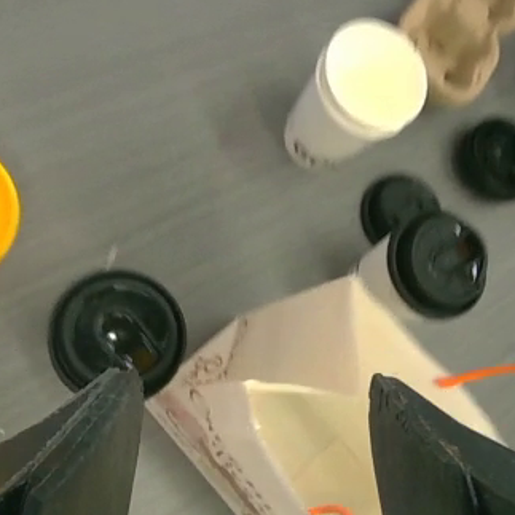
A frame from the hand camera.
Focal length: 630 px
**Question:** How much lateral travel brings the tool tip in line with the black lid at column 115, row 319? No need to be exact. Write numbers in words.
**Answer:** left by nine centimetres

**Question:** Ignoring left-right and up-down, how far ahead of the fingers along the tool axis is the black lid at column 115, row 319? No need to be exact. Write numbers in words.
**Answer:** seventeen centimetres

